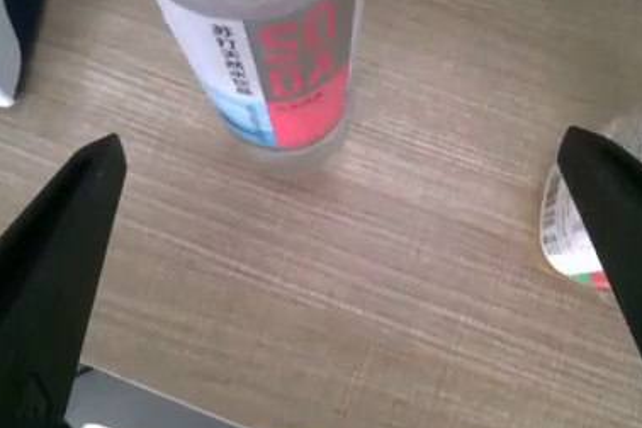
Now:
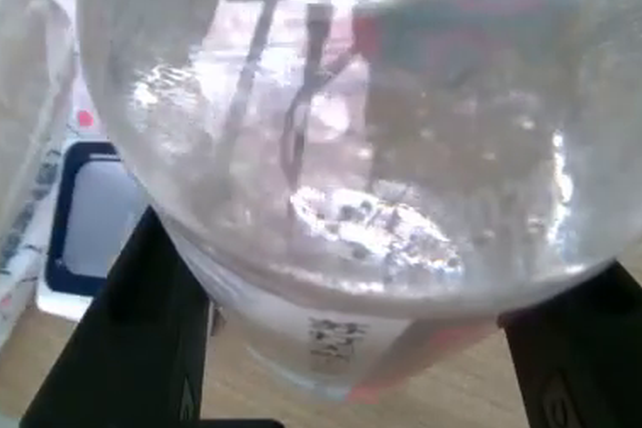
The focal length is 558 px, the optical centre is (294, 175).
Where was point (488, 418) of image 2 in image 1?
[335, 152]
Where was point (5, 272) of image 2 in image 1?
out of view
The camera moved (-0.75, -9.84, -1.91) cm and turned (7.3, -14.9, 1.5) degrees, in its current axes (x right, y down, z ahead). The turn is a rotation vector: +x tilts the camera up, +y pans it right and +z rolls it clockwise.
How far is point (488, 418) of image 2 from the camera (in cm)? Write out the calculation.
Same point in image 1: (335, 152)
Lens distortion: small
Without the rotation = (335, 152) rotated by (-7.3, 14.9, -1.5) degrees = (488, 221)
Disparity in y = 221 - 418 = -197 px
Pixels from centre = 221 - 175 = 46 px
Depth = (focal length * move down - pixels from centre * move ahead) / disparity = (558 * (-9.84) - 46 * (-1.91)) / (-197) = (-5490.72 - (-87.86)) / (-197) = -5402.86 / (-197) = 27.4 cm
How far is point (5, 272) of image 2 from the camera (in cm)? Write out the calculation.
Same point in image 1: out of view, so can't triangulate
Depth ~ 34.7 cm
